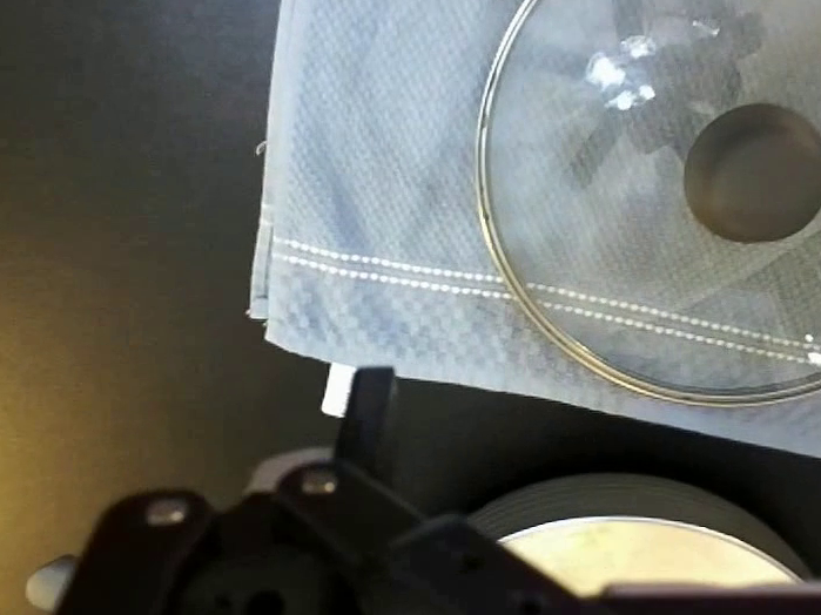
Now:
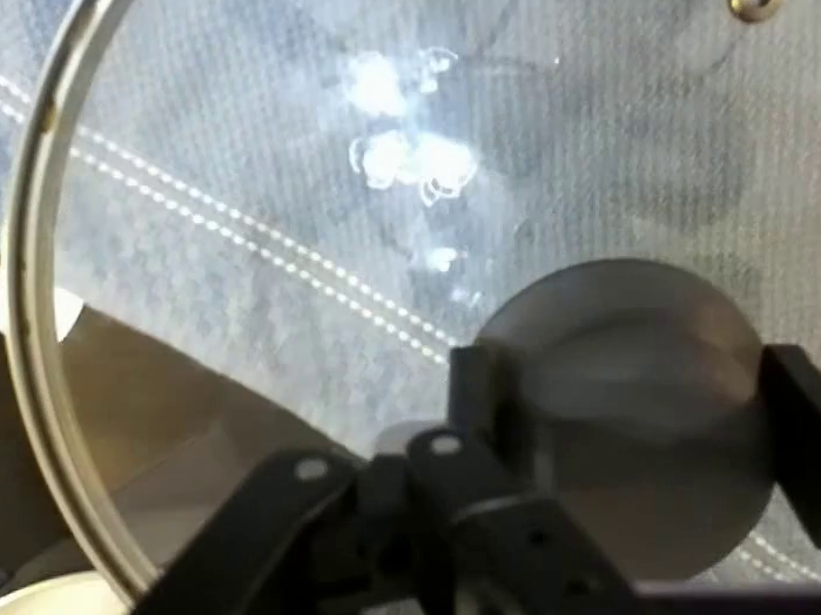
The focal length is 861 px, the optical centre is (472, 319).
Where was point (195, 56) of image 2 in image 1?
[425, 184]
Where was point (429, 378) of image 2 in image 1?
[646, 343]
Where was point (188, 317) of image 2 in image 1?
[467, 359]
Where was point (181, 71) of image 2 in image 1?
[418, 196]
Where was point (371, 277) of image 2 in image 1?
[584, 287]
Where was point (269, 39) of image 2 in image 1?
[469, 154]
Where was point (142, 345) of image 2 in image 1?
[441, 390]
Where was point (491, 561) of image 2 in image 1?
on the gripper
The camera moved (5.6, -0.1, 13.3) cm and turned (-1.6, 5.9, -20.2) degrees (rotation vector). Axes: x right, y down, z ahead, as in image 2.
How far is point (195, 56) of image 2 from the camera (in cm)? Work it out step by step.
Match in image 1: (425, 184)
Lens distortion: small
Without the rotation = (425, 184) rotated by (1.6, -5.9, 20.2) degrees = (391, 135)
Shift in x = 391 - 195 = 196 px
Pixels from centre = 391 - 472 = -81 px
Depth = (focal length · move right - pixels from centre · move ahead) / shift = (861 · 5.6 - (-81) · 13.3) / 196 = (4821.6 - (-1077.3)) / 196 = 5898.9 / 196 = 30.1 cm
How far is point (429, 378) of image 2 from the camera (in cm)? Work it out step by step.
Match in image 1: (646, 343)
Lens distortion: small
Without the rotation = (646, 343) rotated by (1.6, -5.9, 20.2) degrees = (542, 362)
Shift in x = 542 - 429 = 113 px
Pixels from centre = 542 - 472 = 70 px
Depth = (focal length · move right - pixels from centre · move ahead) / shift = (861 · 5.6 - 70 · 13.3) / 113 = (4821.6 - 931) / 113 = 3890.6 / 113 = 34.4 cm
